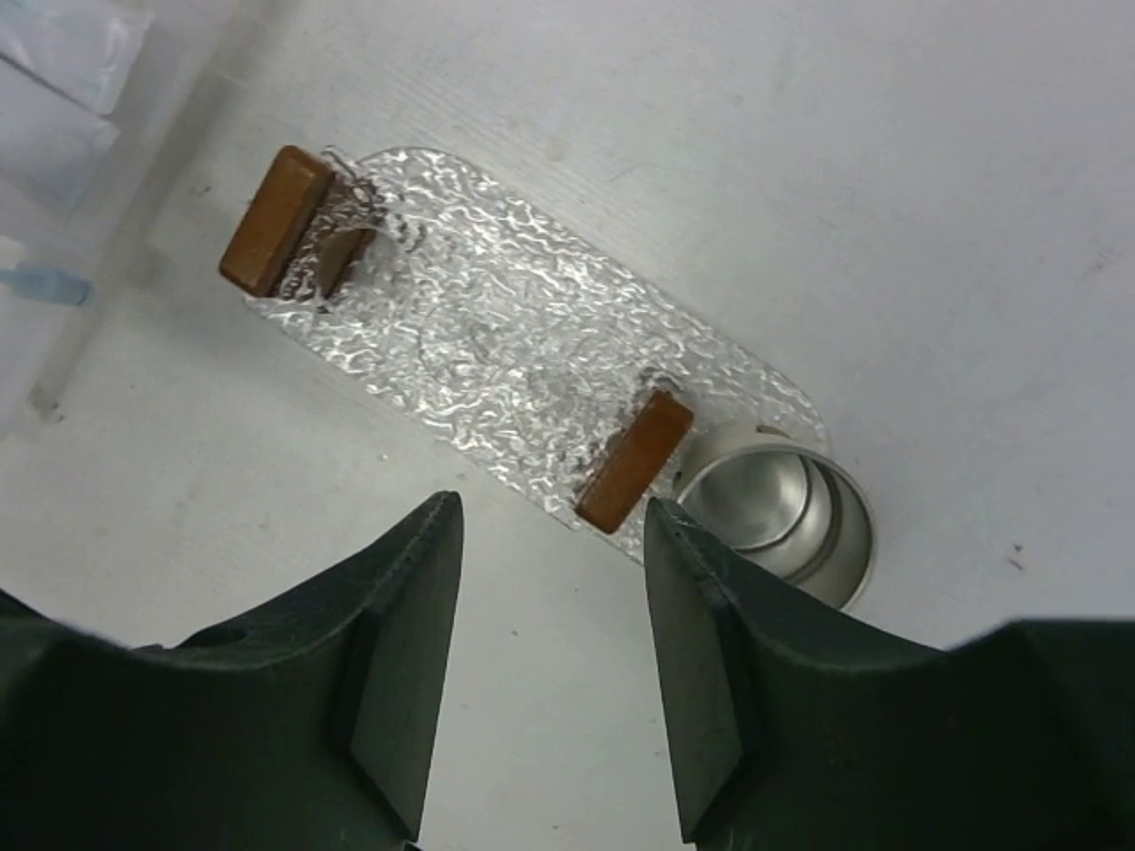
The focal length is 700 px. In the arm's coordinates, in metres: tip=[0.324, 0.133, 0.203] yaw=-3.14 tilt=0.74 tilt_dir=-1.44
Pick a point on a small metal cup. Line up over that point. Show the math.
Small metal cup: at (784, 515)
Where the gripper would land: (600, 406)
Gap right in the image ~ 0.091 m
Gap up in the image ~ -0.051 m
Image right, in the arm's axes = (cos(yaw), sin(yaw)) = (cos(-3.14), sin(-3.14)) = (-1.000, -0.002)
Image up, in the arm's axes = (-sin(yaw), cos(yaw)) = (0.002, -1.000)
Move = gap right * image right + gap up * image up = 0.091 * (-1.000, -0.002) + (-0.051) * (0.002, -1.000) = (-0.091, 0.051) m
Goal = tip + move = (0.324, 0.133) + (-0.091, 0.051) = (0.233, 0.184) m
Length of the move = sqrt((-0.091)**2 + 0.051**2) = 0.104 m
Already lined up (within 0.02 m)? 0.104 >= 0.02, so no
